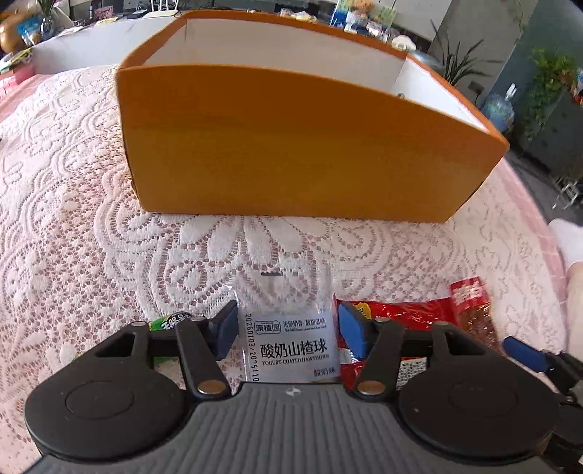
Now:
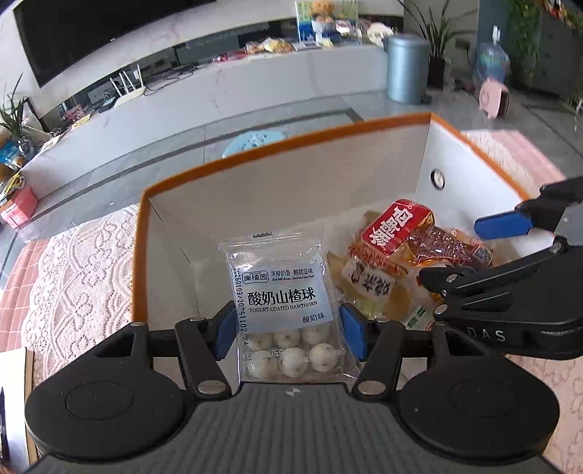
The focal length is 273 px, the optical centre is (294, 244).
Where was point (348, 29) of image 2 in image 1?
[377, 32]
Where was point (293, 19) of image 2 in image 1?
[332, 6]
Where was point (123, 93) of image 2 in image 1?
[155, 9]
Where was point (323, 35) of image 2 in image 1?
[352, 27]
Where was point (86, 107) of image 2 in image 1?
[116, 10]
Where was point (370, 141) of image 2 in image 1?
[356, 48]
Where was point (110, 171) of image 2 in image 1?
hidden
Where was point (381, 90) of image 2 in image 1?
hidden
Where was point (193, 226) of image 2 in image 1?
[204, 54]
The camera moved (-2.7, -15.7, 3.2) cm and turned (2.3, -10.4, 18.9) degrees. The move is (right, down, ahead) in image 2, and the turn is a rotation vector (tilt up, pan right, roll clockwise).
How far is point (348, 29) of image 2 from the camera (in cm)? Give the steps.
Same point in image 1: (377, 32)
Lens distortion: too large to triangulate
Depth by eye ≈ 118.3 cm
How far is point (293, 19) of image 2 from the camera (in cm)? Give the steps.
Same point in image 1: (332, 6)
Lens distortion: too large to triangulate
Depth by eye ≈ 120.2 cm
